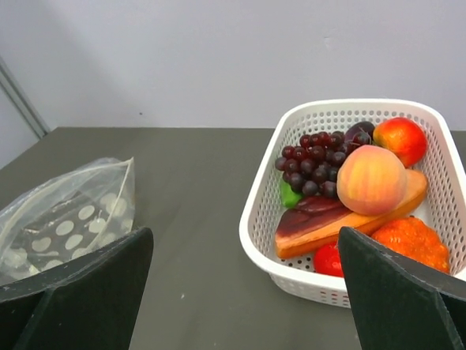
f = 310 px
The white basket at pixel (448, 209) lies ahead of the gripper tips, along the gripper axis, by 13.4 centimeters.
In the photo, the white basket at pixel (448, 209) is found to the right of the gripper.
